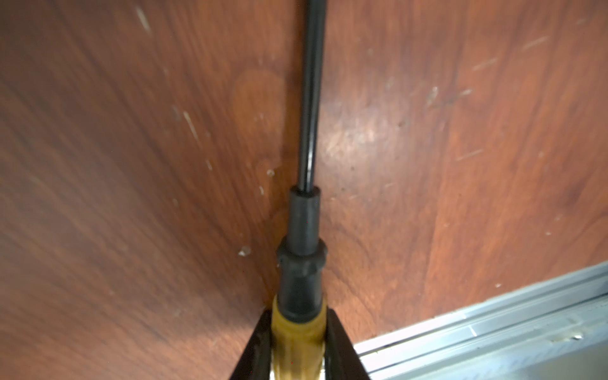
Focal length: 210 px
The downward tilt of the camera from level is 58°.
